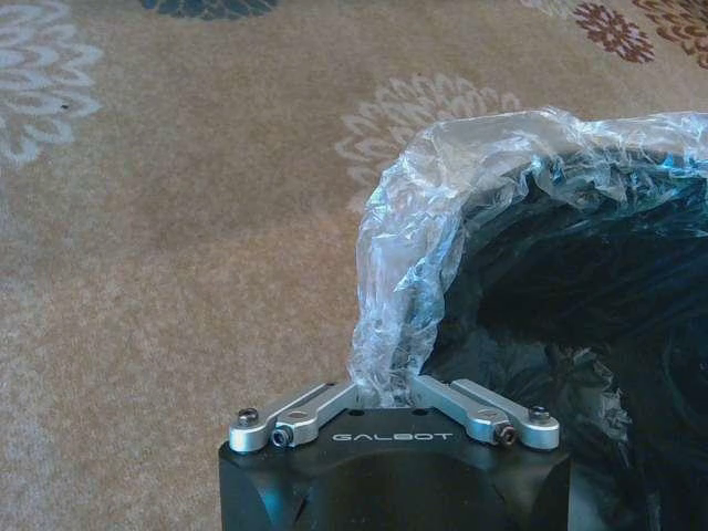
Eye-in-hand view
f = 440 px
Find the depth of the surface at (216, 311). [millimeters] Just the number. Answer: 452
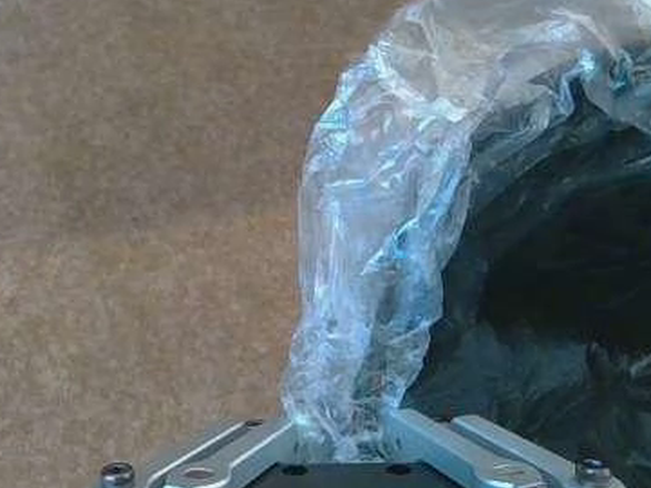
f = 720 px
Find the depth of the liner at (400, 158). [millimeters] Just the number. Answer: 154
